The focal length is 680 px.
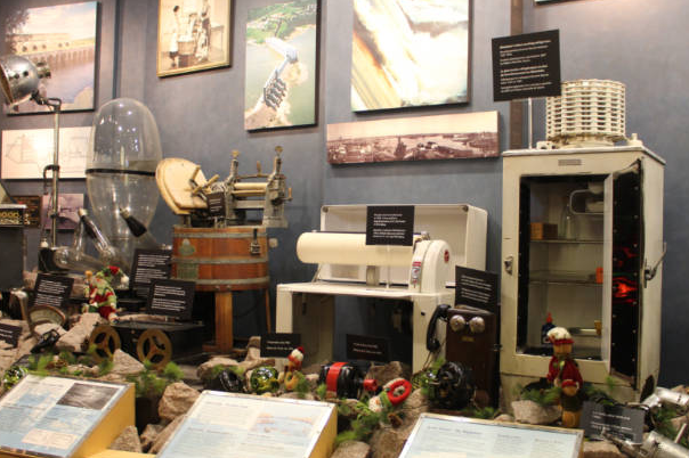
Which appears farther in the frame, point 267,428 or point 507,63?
point 507,63

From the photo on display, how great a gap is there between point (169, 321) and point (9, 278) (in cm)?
170

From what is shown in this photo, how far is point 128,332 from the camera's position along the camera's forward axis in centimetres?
389

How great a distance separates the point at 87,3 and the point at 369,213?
464 centimetres

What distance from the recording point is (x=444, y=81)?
187 inches

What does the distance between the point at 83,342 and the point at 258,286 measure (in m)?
1.29

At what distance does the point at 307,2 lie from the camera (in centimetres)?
564

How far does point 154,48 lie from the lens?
6.66 m

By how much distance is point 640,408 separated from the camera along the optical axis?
2.53 metres

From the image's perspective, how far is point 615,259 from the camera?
3.02m

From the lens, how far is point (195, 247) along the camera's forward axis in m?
4.67

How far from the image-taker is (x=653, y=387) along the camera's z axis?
3.41 metres

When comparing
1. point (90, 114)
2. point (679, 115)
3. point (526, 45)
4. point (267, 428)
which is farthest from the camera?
point (90, 114)

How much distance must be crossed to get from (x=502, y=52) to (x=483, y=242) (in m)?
1.34

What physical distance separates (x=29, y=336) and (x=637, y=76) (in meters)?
4.26

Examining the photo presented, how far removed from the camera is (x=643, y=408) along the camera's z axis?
2.54 metres

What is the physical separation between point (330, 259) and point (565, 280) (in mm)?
1399

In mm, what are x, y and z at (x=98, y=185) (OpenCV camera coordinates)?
(-2079, -370, 5777)

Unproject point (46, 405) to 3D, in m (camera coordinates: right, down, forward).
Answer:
(-1.25, 0.74, 2.84)

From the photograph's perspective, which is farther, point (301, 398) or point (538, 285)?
point (538, 285)

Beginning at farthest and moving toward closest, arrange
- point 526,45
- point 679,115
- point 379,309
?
point 379,309, point 679,115, point 526,45

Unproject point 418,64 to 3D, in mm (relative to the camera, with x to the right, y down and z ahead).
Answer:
(524, -1170, 4826)

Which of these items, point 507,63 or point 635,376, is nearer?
point 635,376
